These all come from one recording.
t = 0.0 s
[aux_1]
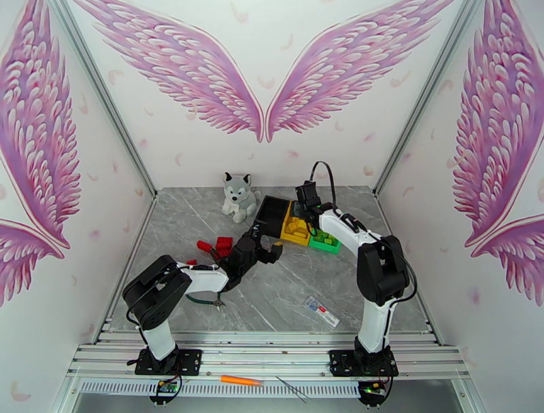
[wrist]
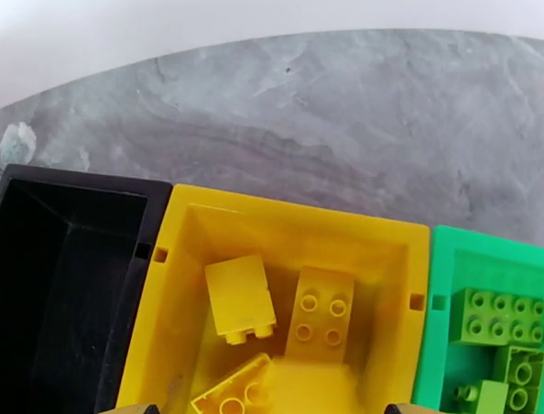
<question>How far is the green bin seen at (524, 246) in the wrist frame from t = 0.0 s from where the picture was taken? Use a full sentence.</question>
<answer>The range from the camera to the green bin seen at (524, 246) in the wrist frame from t = 0.0 s is 15.3 centimetres.</answer>
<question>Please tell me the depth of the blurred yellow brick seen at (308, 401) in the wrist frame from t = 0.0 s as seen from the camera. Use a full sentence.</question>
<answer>In camera coordinates, the blurred yellow brick seen at (308, 401) in the wrist frame from t = 0.0 s has a depth of 16.8 centimetres.</answer>
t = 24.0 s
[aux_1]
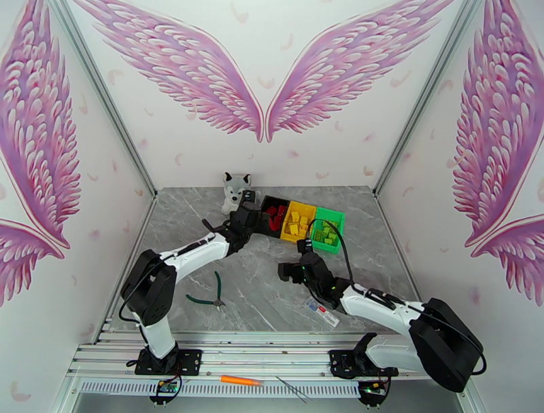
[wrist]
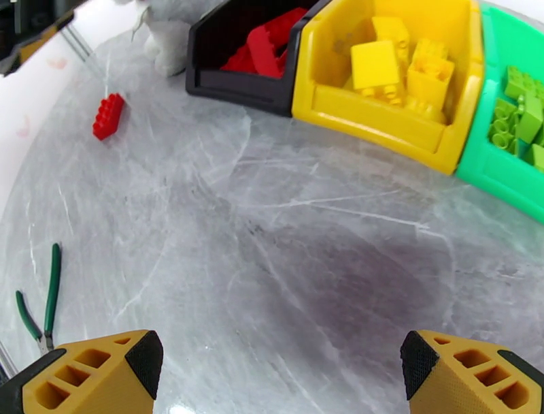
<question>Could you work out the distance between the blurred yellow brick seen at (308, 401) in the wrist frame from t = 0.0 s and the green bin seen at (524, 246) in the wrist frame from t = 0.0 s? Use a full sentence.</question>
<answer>The estimated distance from the green bin seen at (524, 246) in the wrist frame from t = 0.0 s to the blurred yellow brick seen at (308, 401) in the wrist frame from t = 0.0 s is 12.8 centimetres.</answer>
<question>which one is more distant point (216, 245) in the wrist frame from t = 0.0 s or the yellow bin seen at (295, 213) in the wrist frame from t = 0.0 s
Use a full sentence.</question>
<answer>Of the pair point (216, 245) in the wrist frame from t = 0.0 s and the yellow bin seen at (295, 213) in the wrist frame from t = 0.0 s, the one farther out is point (216, 245) in the wrist frame from t = 0.0 s.</answer>
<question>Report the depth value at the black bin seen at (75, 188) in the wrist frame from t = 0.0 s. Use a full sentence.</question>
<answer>Seen from the camera, the black bin seen at (75, 188) in the wrist frame from t = 0.0 s lies at a depth of 18.6 centimetres.</answer>
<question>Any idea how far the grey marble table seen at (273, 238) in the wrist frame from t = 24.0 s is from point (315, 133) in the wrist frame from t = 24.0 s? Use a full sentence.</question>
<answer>As the crow flies, the grey marble table seen at (273, 238) in the wrist frame from t = 24.0 s to point (315, 133) in the wrist frame from t = 24.0 s is 9.2 centimetres.</answer>
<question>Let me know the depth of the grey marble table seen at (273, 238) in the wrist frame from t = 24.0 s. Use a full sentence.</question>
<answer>The z-distance from the camera to the grey marble table seen at (273, 238) in the wrist frame from t = 24.0 s is 19.7 centimetres.</answer>
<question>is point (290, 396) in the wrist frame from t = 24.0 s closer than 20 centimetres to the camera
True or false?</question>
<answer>True.</answer>
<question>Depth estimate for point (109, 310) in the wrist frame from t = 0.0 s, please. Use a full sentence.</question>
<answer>Point (109, 310) in the wrist frame from t = 0.0 s is at a depth of 23.2 centimetres.</answer>
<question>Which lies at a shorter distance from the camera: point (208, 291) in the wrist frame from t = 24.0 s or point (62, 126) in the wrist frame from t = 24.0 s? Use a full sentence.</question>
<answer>Of point (208, 291) in the wrist frame from t = 24.0 s and point (62, 126) in the wrist frame from t = 24.0 s, nearest the camera position is point (208, 291) in the wrist frame from t = 24.0 s.</answer>
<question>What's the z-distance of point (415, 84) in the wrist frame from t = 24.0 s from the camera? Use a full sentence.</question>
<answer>Relative to the camera, point (415, 84) in the wrist frame from t = 24.0 s sits at a depth of 17.7 centimetres.</answer>
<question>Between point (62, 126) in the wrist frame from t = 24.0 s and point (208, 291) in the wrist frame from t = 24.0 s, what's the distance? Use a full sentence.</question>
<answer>The Euclidean distance from point (62, 126) in the wrist frame from t = 24.0 s to point (208, 291) in the wrist frame from t = 24.0 s measures 44.8 centimetres.</answer>
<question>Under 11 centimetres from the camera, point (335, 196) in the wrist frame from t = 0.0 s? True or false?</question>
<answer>False.</answer>
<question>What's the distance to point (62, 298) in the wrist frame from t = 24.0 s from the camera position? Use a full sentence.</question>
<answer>Along the camera's viewing axis, point (62, 298) in the wrist frame from t = 24.0 s is 22.9 centimetres out.</answer>
